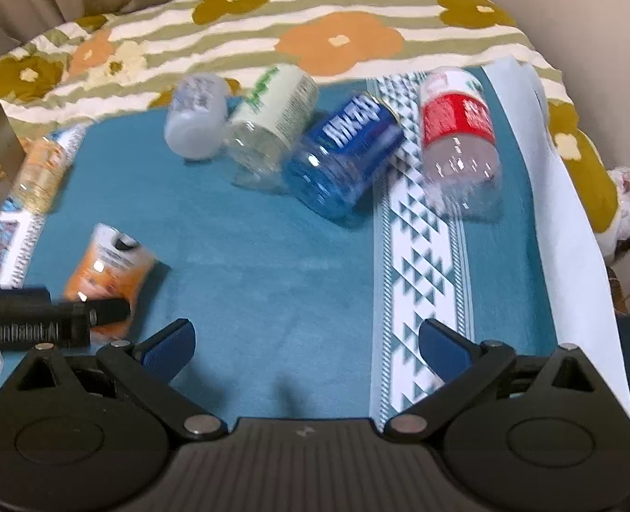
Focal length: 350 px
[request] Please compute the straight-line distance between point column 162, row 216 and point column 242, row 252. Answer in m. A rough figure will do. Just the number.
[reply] 0.10
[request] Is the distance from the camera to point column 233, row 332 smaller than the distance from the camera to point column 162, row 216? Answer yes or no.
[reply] Yes
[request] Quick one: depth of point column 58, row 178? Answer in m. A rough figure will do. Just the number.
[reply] 0.34
